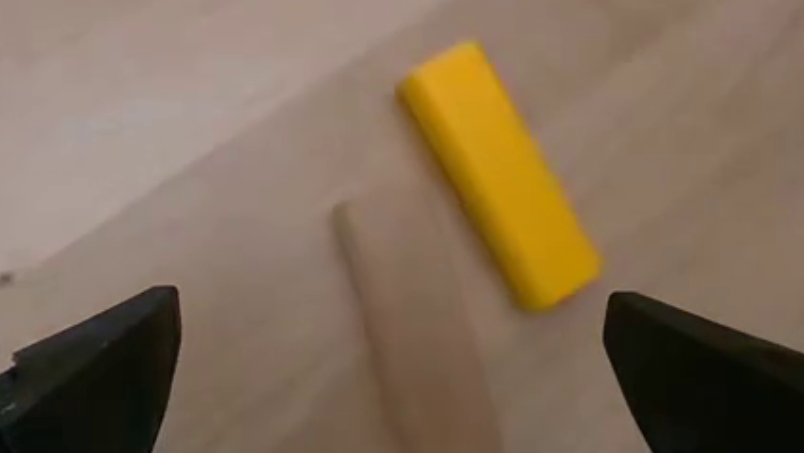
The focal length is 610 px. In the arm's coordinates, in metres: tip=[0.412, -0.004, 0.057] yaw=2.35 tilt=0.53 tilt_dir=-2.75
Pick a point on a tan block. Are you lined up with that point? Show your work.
Tan block: pixel (418, 340)
Going straight down, the gripper lands at: (327, 315)
Error right in the image ≈ 0.027 m
Error up in the image ≈ -0.007 m
Image right, in the arm's axes = (cos(yaw), sin(yaw)) = (cos(2.35), sin(2.35)) = (-0.703, 0.711)
Image up, in the arm's axes = (-sin(yaw), cos(yaw)) = (-0.711, -0.703)
Move = error right · image right + error up · image up = 0.027 · (-0.703, 0.711) + (-0.007) · (-0.711, -0.703) = (-0.014, 0.024) m
Goal = tip + move = (0.412, -0.004) + (-0.014, 0.024) = (0.398, 0.020) m
Length of the move = √((-0.014)² + 0.024²) = 0.028 m
Lined up (within 0.02 m)? 0.028 ≥ 0.02, so no
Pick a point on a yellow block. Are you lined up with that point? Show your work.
Yellow block: pixel (502, 172)
Going straight down, the gripper lands at: (327, 315)
Error right in the image ≈ 0.047 m
Error up in the image ≈ 0.039 m
Image right, in the arm's axes = (cos(yaw), sin(yaw)) = (cos(2.35), sin(2.35)) = (-0.703, 0.711)
Image up, in the arm's axes = (-sin(yaw), cos(yaw)) = (-0.711, -0.703)
Move = error right · image right + error up · image up = 0.047 · (-0.703, 0.711) + 0.039 · (-0.711, -0.703) = (-0.061, 0.006) m
Goal = tip + move = (0.412, -0.004) + (-0.061, 0.006) = (0.351, 0.002) m
Length of the move = √((-0.061)² + 0.006²) = 0.061 m
Lined up (within 0.02 m)? 0.061 ≥ 0.02, so no
